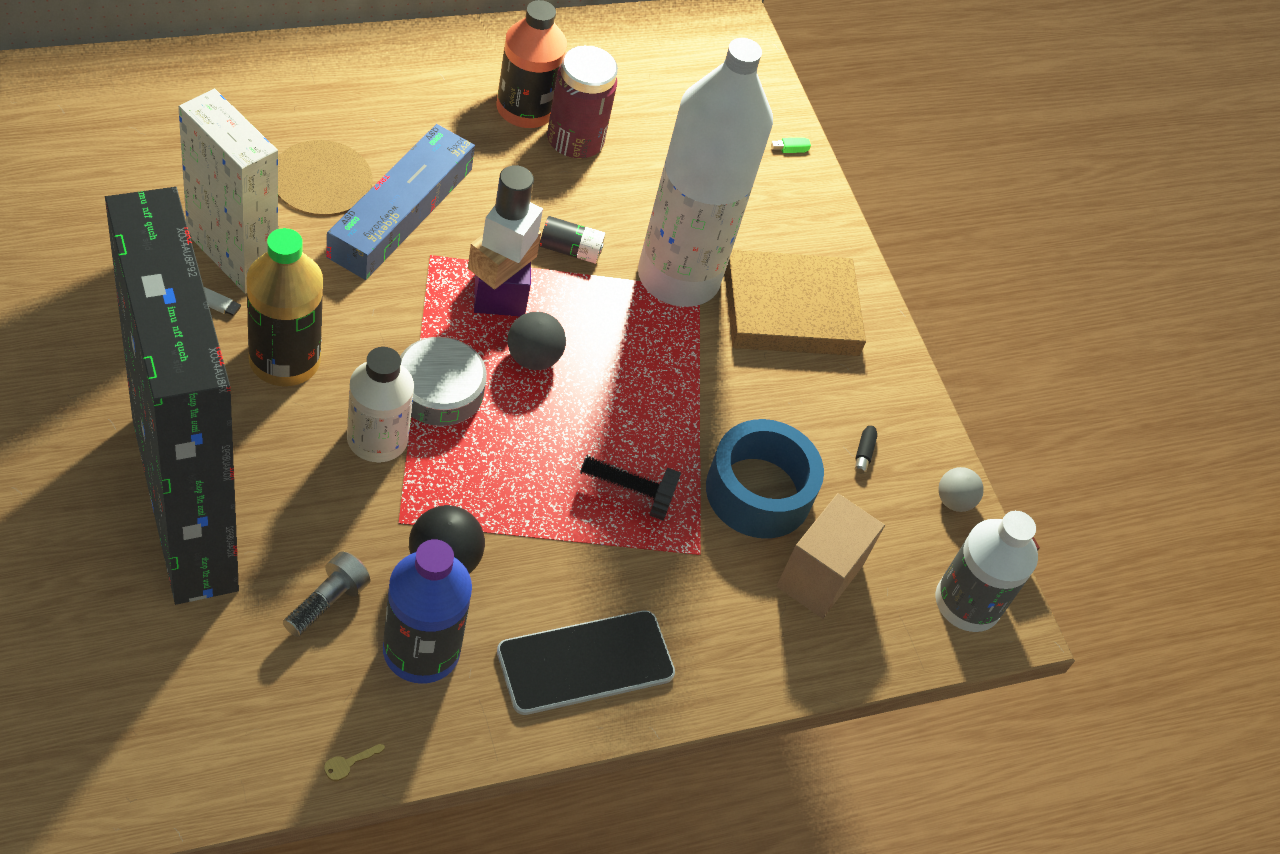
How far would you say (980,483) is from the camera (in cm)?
163.3

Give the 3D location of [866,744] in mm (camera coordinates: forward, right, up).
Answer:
(2474, 328, -460)

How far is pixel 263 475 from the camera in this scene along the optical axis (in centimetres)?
154.7

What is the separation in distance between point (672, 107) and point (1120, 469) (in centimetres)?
128.3

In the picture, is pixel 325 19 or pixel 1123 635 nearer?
pixel 325 19

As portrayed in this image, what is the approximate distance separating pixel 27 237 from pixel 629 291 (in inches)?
23.26

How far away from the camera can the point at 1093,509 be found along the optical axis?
2.788 m

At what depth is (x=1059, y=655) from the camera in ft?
5.190

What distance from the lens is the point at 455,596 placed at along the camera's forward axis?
1370 mm

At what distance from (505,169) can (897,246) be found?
5.209 feet

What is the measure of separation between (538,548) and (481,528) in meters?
0.074

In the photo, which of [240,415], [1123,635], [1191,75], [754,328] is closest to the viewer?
[240,415]

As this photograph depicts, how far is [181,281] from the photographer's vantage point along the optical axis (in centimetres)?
127.8

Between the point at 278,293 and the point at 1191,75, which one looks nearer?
the point at 278,293

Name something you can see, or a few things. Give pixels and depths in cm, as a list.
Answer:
- box [176,391]: 122.1 cm

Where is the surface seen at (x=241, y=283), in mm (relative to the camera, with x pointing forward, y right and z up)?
(1652, -385, 139)

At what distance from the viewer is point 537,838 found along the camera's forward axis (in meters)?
2.308

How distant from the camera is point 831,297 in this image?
68.96 inches
